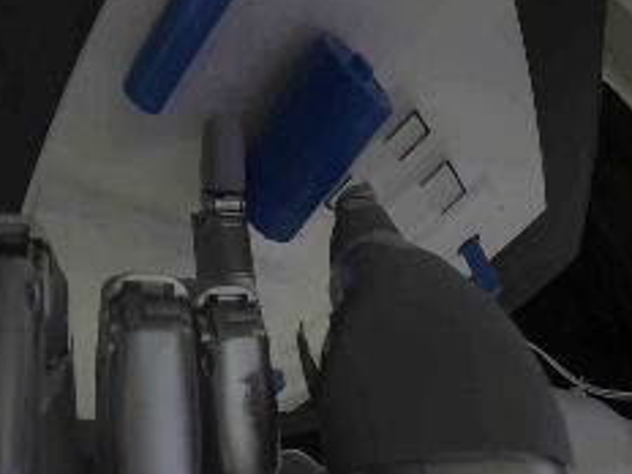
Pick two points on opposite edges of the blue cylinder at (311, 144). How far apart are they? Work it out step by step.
True size ~ 2.9 cm
Edges: (271, 114), (345, 170)
Size in the image = sqrt((345 - 271)**2 + (170 - 114)**2) = 93 px
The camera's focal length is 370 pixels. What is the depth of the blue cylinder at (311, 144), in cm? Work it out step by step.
Distance = focal length * true size / size in the image = 370 * 2.9 / 93 = 11.5 cm
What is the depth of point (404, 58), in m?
0.14
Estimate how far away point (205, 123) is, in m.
0.13
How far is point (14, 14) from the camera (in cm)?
8.5
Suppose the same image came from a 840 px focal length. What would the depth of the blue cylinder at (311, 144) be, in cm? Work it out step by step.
Distance = focal length * true size / size in the image = 840 * 2.9 / 93 = 26.2 cm
